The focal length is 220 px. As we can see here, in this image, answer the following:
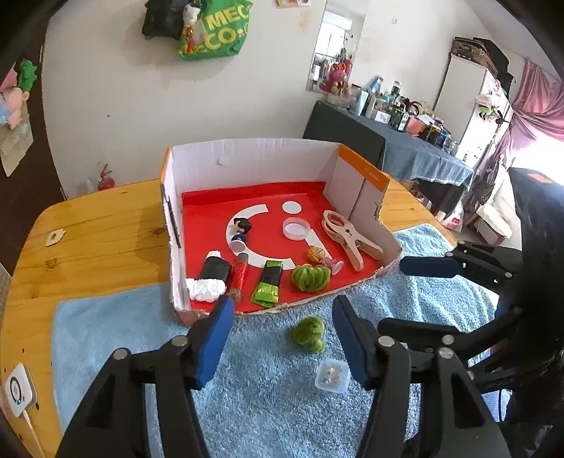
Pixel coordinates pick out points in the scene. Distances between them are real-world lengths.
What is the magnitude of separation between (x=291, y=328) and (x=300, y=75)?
1.374m

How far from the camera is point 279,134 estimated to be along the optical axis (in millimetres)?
1298

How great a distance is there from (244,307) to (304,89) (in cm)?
136.6

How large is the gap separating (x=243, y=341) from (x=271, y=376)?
0.046m

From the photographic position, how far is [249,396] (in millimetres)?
164

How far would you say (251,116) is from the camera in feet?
3.759

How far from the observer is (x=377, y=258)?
28.9cm

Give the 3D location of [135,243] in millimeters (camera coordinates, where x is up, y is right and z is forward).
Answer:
(0, -217, 266)

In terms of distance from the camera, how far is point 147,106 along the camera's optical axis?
853mm

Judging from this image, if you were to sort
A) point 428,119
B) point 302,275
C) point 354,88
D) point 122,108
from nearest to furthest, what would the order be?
point 302,275, point 122,108, point 354,88, point 428,119

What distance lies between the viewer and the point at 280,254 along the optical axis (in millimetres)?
287

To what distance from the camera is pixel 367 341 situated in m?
0.076

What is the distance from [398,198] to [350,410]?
1.594 ft

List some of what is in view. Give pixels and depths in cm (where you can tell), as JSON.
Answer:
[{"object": "green fuzzy ball", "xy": [310, 333], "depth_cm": 19.5}, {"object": "cluttered dark table", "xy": [388, 141], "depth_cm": 78.5}, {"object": "wooden clamp", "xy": [349, 240], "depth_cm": 29.5}, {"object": "cardboard box", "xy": [247, 159], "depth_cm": 30.9}, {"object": "small clear container", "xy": [332, 375]}, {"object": "blue towel", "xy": [264, 405], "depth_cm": 16.0}]

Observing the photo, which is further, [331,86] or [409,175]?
[331,86]

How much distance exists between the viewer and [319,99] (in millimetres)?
1176

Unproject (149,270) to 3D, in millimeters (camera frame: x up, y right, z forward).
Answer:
(-35, -173, 242)

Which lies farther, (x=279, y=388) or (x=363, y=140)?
(x=363, y=140)
